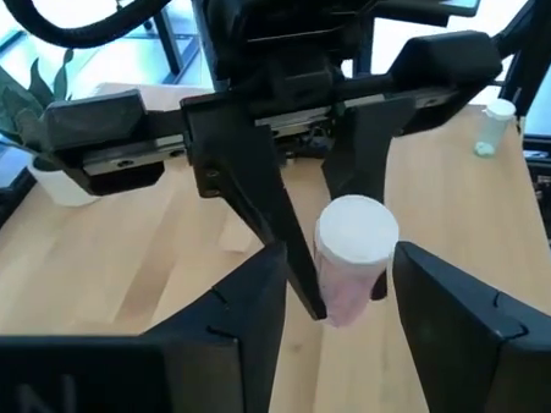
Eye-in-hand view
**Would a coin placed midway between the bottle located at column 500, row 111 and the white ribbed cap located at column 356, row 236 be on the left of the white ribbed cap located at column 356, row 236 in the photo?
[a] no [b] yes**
a

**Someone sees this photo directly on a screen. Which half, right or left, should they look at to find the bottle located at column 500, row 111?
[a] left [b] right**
b

